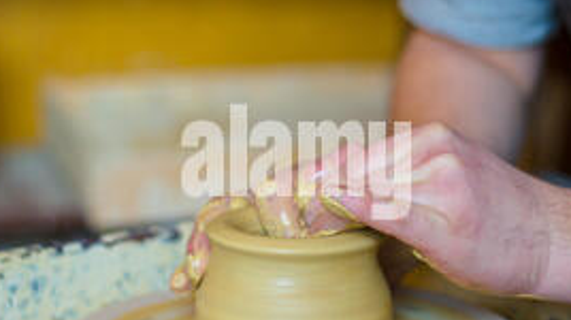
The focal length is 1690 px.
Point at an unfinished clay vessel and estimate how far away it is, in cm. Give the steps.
Location: (292, 306)
Edges: (197, 295), (393, 314)
Size in the image = √((393 − 197)² + (314 − 295)²) = 197 px
Actual size ≈ 12.1 cm
Depth = focal length × actual size ÷ size in the image = 1690 × 12.1 ÷ 197 = 103.8 cm
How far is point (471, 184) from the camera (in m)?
1.004
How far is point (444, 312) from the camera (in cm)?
114.0
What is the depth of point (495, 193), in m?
1.021
